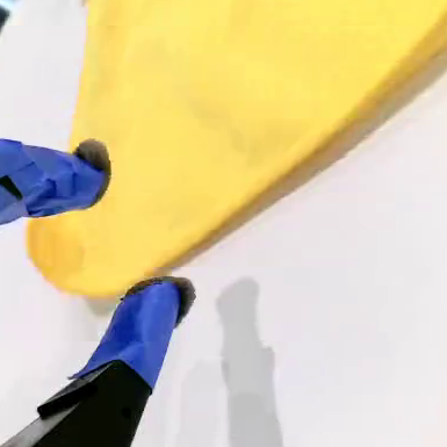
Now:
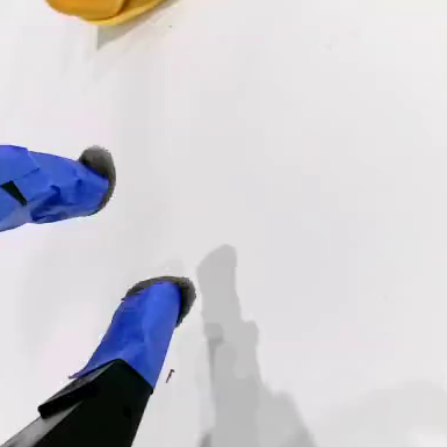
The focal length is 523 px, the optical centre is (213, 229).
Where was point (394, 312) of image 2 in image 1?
[305, 427]
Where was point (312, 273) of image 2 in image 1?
[237, 397]
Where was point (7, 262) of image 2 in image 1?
out of view
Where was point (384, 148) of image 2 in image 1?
[284, 282]
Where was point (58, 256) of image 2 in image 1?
[7, 403]
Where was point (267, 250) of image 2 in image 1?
[198, 379]
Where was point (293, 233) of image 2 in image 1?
[218, 362]
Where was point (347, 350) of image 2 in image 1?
out of view
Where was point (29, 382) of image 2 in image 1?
out of view
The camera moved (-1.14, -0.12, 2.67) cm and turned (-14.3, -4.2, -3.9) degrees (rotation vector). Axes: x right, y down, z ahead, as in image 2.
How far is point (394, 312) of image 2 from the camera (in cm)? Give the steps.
Same point in image 1: (305, 427)
Lens distortion: small
With the camera's turn undone = (305, 427) rotated by (14.3, 4.2, 3.9) degrees = (330, 296)
Disparity in x = 330 - 394 = -64 px
Pixels from centre = 330 - 213 = 117 px
Depth = (focal length * move right - pixels from centre * move ahead) / disparity = (523 * (-1.14) - 117 * 2.67) / (-64) = (-596.22 - 312.39) / (-64) = -908.61 / (-64) = 14.2 cm
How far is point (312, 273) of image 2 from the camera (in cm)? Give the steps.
Same point in image 1: (237, 397)
Lens distortion: small
With the camera's turn undone = (237, 397) rotated by (14.3, 4.2, 3.9) degrees = (267, 264)
Disparity in x = 267 - 312 = -45 px
Pixels from centre = 267 - 213 = 54 px
Depth = (focal length * move right - pixels from centre * move ahead) / disparity = (523 * (-1.14) - 54 * 2.67) / (-45) = (-596.22 - 144.18) / (-45) = -740.4 / (-45) = 16.5 cm
